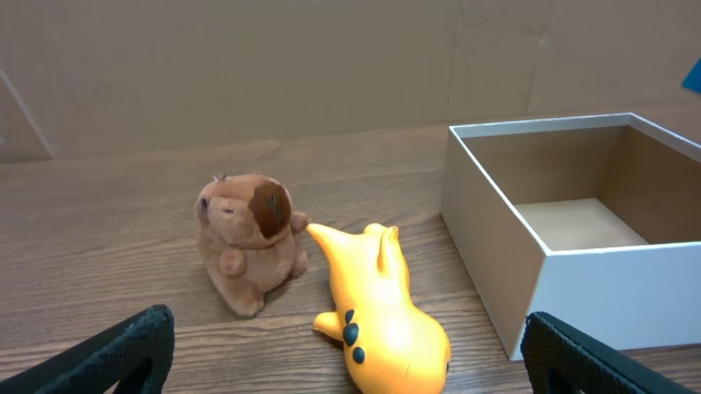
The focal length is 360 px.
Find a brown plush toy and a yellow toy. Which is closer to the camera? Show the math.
Brown plush toy: pixel (249, 223), depth ≈ 25.7 cm
Yellow toy: pixel (392, 337), depth ≈ 20.1 cm
Comparison: 20.1 < 25.7
Answer: yellow toy
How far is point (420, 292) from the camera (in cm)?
30.9
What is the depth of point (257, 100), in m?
0.56
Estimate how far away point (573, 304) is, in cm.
21.6
